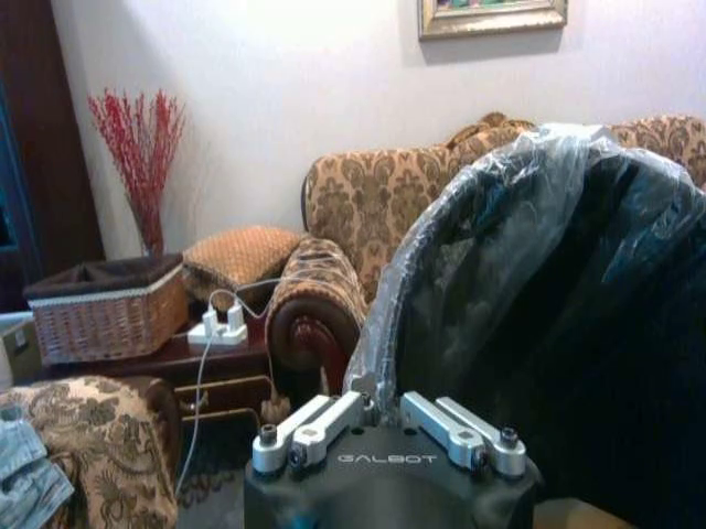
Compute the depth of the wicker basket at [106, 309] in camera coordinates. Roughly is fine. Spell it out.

one hundred twenty-five centimetres

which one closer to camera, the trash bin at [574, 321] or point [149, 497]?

the trash bin at [574, 321]

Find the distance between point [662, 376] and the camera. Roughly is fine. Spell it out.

twenty-five centimetres

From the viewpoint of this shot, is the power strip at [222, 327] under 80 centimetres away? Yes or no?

no

